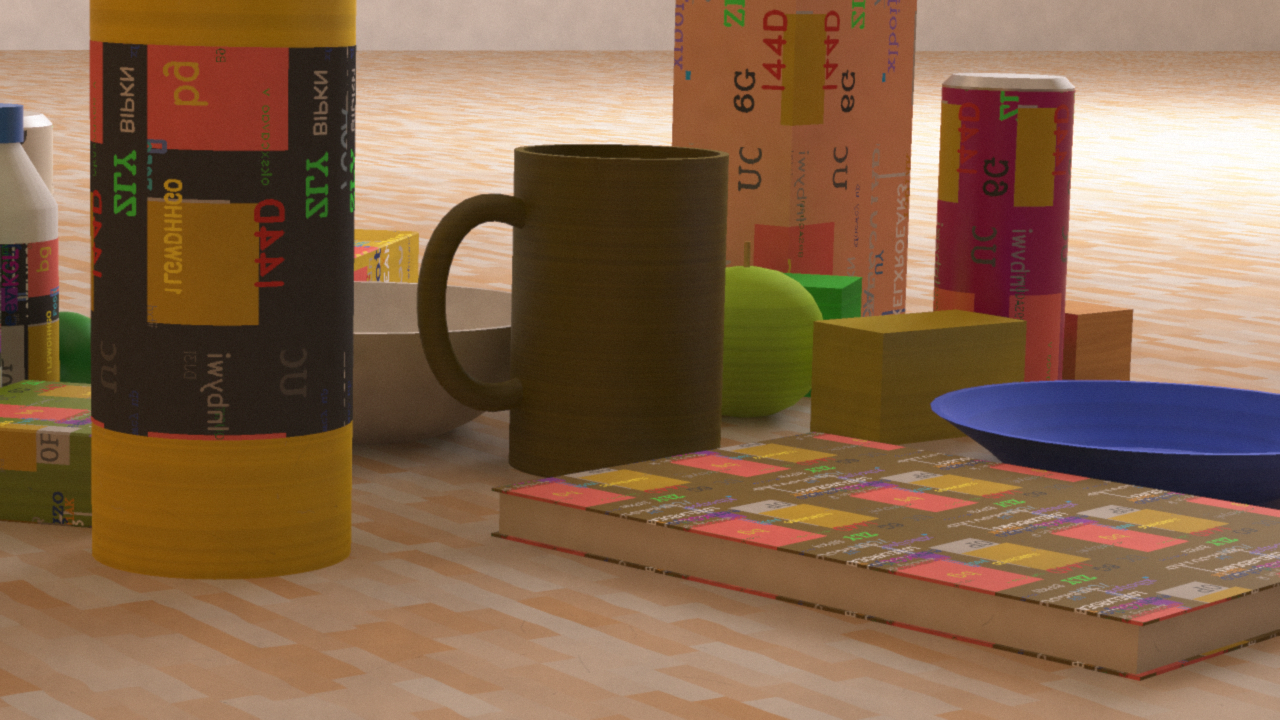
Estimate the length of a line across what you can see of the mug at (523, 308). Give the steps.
Actual size ≈ 10.6 cm
Opposite edges: (416, 306), (723, 314)
Size in the image = √((723 − 416)² + (314 − 306)²) = 307 px
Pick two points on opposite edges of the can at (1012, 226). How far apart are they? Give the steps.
Actual size ≈ 5.2 cm
Opposite edges: (936, 224), (1068, 229)
Size in the image = √((1068 − 936)² + (229 − 224)²) = 132 px
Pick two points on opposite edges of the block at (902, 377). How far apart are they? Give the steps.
Actual size ≈ 8.4 cm
Opposite edges: (812, 377), (1023, 377)
Size in the image = 1023 − 812 = 211 px
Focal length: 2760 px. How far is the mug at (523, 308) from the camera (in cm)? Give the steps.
Depth = focal length × actual size / size in the image = 2760 × 10.6 / 307 = 95.3 cm
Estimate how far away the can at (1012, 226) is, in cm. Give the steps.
Depth = focal length × actual size / size in the image = 2760 × 5.2 / 132 = 108.7 cm
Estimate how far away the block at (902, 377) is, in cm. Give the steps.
Depth = focal length × actual size / size in the image = 2760 × 8.4 / 211 = 109.9 cm
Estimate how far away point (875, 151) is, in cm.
122.9
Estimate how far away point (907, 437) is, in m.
1.031
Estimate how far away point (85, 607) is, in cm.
74.5
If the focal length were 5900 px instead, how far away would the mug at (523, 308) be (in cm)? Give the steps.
Depth = focal length × actual size / size in the image = 5900 × 10.6 / 307 = 203.7 cm
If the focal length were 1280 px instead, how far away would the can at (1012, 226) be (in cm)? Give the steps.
Depth = focal length × actual size / size in the image = 1280 × 5.2 / 132 = 50.4 cm
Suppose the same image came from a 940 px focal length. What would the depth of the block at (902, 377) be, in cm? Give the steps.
Depth = focal length × actual size / size in the image = 940 × 8.4 / 211 = 37.4 cm
